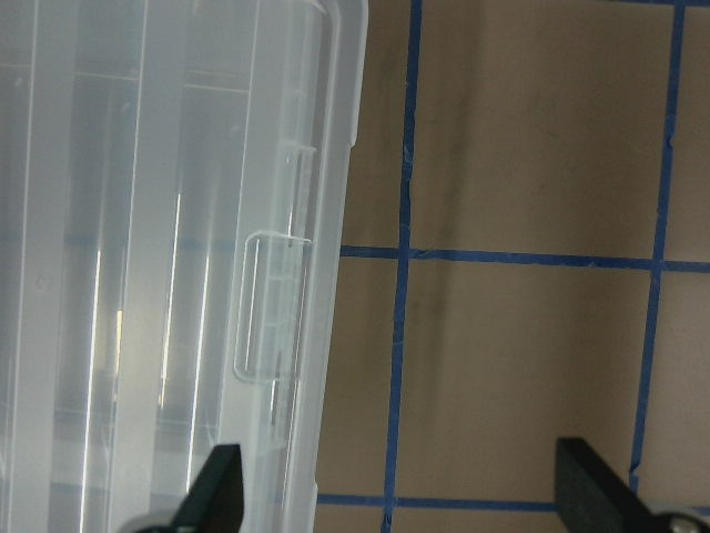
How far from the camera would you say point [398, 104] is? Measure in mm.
Its depth is about 462 millimetres.
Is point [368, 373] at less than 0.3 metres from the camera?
no
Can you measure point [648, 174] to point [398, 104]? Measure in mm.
Somewhere around 238 millimetres.
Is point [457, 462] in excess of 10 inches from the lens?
yes
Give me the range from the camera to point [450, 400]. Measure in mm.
It's about 491 millimetres away.
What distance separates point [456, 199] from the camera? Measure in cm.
The depth is 47.2 centimetres.
